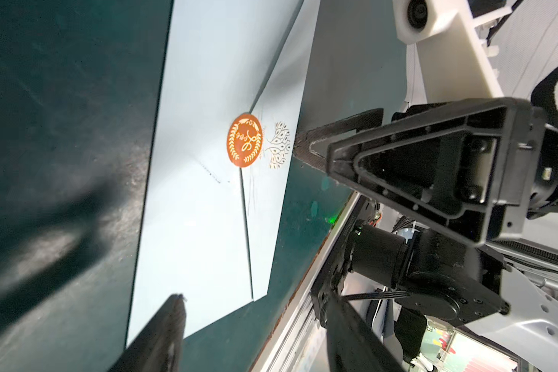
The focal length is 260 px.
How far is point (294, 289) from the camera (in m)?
0.26
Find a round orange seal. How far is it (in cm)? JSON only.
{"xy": [245, 131], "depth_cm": 15.7}
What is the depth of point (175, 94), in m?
0.12
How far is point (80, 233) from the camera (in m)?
0.10
